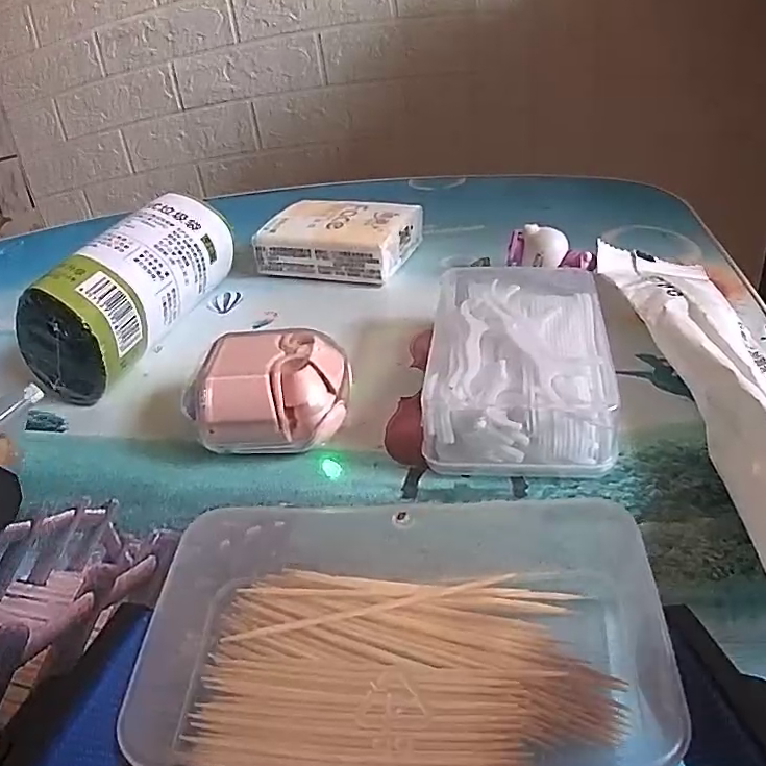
Question: For the white label and the tissue pack, which is farther from the camera?
Answer: The tissue pack.

Question: For the pink case and the long white sachet, which is farther from the camera?
Answer: The pink case.

Question: Please check if the pink case's width goes beyond 1.1 inches. Reply YES or NO.
Answer: YES.

